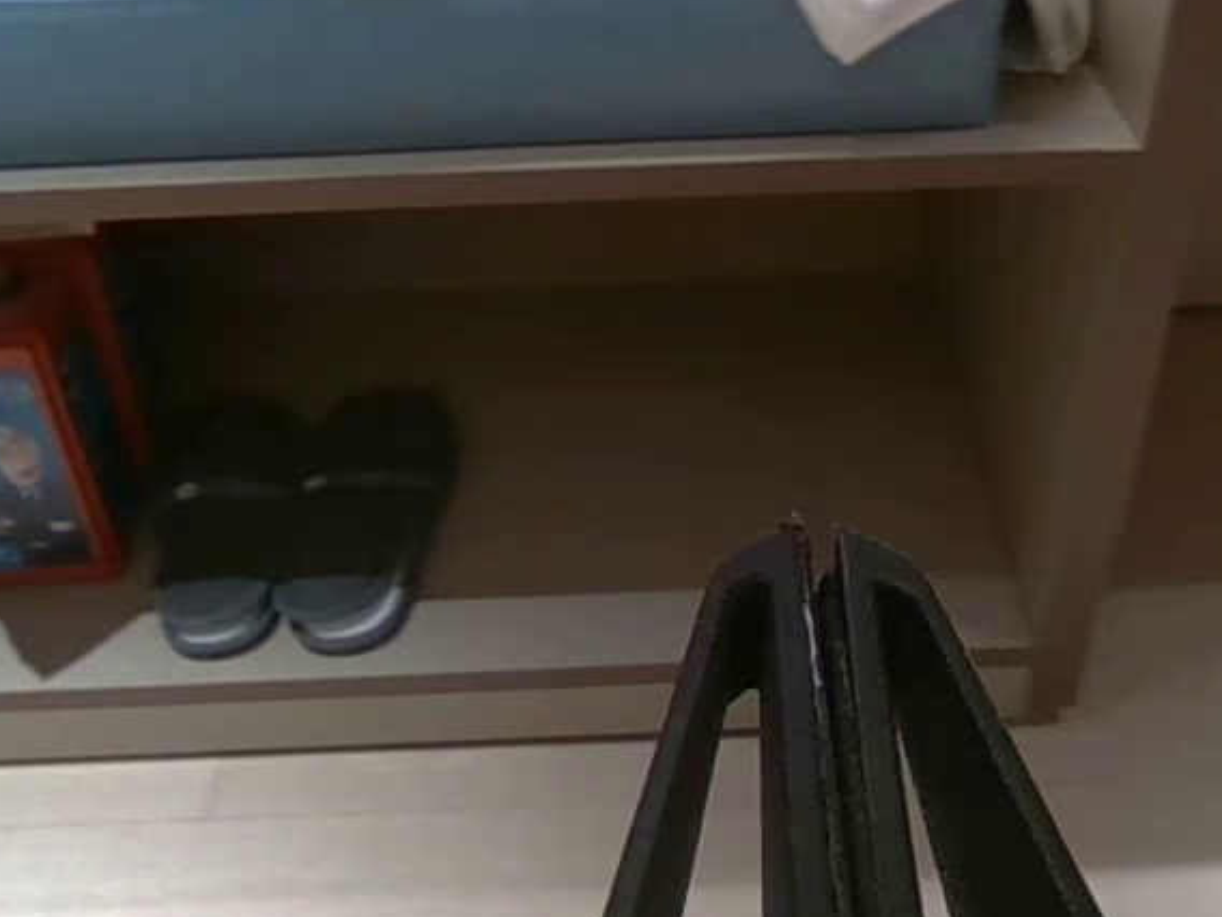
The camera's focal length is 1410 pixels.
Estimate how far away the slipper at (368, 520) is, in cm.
102.7
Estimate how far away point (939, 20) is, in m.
0.680
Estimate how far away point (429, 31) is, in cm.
67.6
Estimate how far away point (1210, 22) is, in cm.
66.3
